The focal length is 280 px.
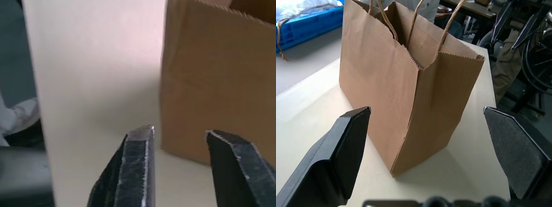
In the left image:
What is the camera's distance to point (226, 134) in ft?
0.29

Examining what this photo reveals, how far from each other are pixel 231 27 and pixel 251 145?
7.4 cm

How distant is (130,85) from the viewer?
0.962 feet

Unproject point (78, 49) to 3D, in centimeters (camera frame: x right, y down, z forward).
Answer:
(-6.8, -6.3, 33.0)

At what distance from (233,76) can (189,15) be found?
1.63 inches

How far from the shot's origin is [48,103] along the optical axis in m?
0.29

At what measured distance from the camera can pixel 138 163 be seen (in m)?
0.07

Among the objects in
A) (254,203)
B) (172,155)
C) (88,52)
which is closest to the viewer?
(254,203)

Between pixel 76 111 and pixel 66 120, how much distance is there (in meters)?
0.01

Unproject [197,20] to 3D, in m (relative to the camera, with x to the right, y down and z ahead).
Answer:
(0.029, -0.040, 0.135)

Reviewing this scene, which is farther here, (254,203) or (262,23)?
(262,23)

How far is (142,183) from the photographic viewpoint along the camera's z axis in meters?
0.06

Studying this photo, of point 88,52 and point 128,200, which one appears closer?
point 128,200

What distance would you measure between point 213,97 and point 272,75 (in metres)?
0.04

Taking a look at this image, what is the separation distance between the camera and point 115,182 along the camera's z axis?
2.54 inches

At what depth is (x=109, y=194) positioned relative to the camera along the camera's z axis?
6.3 cm

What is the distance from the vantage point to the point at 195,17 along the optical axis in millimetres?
134

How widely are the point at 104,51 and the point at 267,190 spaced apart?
284mm

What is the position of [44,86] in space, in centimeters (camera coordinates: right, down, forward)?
(-9.6, -1.7, 30.0)

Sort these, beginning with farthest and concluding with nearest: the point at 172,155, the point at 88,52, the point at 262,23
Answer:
the point at 88,52 → the point at 172,155 → the point at 262,23

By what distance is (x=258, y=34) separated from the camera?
0.13 m

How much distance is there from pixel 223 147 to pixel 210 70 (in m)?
0.08

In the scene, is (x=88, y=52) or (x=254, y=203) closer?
(x=254, y=203)
